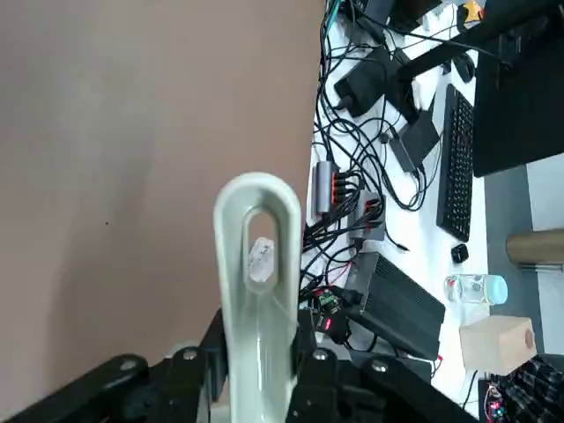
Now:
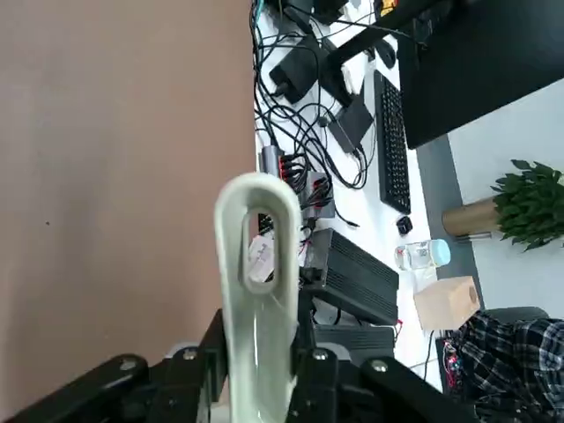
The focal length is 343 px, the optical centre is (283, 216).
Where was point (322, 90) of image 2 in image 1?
[388, 104]
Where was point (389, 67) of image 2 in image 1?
[466, 81]
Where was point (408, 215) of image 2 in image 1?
[465, 243]
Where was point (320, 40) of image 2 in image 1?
[392, 51]
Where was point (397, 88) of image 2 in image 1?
[471, 104]
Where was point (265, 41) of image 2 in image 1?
[334, 52]
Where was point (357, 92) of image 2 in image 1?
[425, 108]
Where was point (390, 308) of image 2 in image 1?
[431, 342]
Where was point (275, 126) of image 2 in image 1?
[333, 141]
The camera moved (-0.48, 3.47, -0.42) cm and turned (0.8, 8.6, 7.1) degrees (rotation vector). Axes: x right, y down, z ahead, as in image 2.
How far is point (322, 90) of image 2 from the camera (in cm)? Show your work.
Match in image 1: (388, 104)
Lens distortion: small
Corrected for the turn = (388, 104) rotated by (-0.8, -8.6, -7.1) degrees = (320, 104)
Parallax in y = 104 − 90 = 14 px
Pixels from centre = 104 − 216 = -112 px
Depth = (focal length × move down − pixels from centre × move ahead) / parallax = (343 × 3.47 − (-112) × (-0.42)) / 14 = (1190.21 − 47.04) / 14 = 1143.17 / 14 = 81.7 cm
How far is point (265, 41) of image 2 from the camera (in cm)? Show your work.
Match in image 1: (334, 52)
Lens distortion: small
Corrected for the turn = (334, 52) rotated by (-0.8, -8.6, -7.1) degrees = (262, 57)
Parallax in y = 57 − 41 = 16 px
Pixels from centre = 57 − 216 = -159 px
Depth = (focal length × move down − pixels from centre × move ahead) / parallax = (343 × 3.47 − (-159) × (-0.42)) / 16 = (1190.21 − 66.78) / 16 = 1123.43 / 16 = 70.2 cm
